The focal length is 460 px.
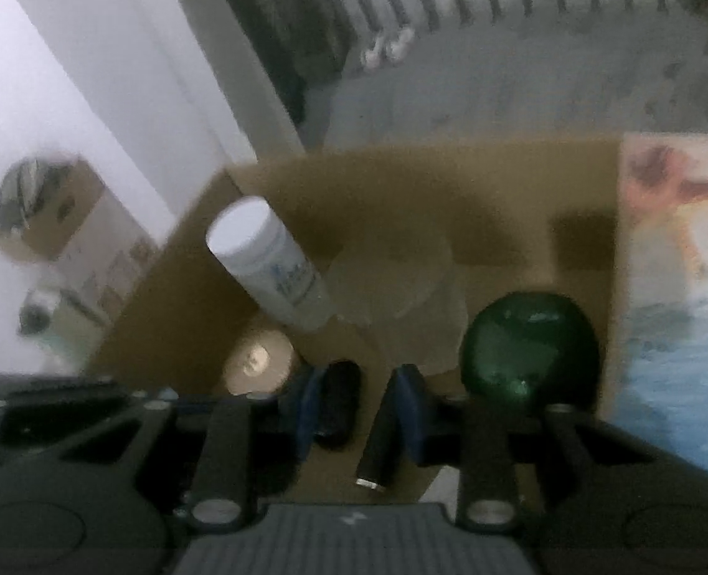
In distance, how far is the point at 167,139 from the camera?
3.863ft

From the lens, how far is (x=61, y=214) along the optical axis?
3.853 feet

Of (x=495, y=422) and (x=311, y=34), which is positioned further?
(x=311, y=34)

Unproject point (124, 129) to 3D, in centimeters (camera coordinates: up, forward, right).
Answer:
(41.3, 107.5, -60.7)

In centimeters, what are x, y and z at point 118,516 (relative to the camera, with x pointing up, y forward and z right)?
(-3.2, 5.3, -3.3)

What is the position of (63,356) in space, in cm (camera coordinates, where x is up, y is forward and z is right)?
(-24.1, 136.9, -99.6)

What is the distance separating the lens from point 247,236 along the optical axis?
0.314 m

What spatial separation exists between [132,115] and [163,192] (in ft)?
0.772

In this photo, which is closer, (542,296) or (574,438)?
(574,438)

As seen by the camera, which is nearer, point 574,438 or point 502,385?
point 574,438

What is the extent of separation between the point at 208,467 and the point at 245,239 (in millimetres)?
257

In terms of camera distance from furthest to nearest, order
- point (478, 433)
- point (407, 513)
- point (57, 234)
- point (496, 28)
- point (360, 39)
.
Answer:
1. point (360, 39)
2. point (496, 28)
3. point (57, 234)
4. point (478, 433)
5. point (407, 513)

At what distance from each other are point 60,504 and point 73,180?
142.2 cm

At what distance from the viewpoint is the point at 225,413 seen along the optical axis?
0.086 metres

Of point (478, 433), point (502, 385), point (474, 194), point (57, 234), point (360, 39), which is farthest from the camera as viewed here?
point (360, 39)

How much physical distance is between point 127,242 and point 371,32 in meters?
1.572

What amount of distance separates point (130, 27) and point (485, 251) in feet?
3.779

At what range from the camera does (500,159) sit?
10.99 inches

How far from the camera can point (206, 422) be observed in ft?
0.281

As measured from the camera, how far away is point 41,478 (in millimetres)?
57

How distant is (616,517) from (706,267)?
311 mm

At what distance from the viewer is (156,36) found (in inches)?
40.57

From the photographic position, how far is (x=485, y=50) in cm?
187.3
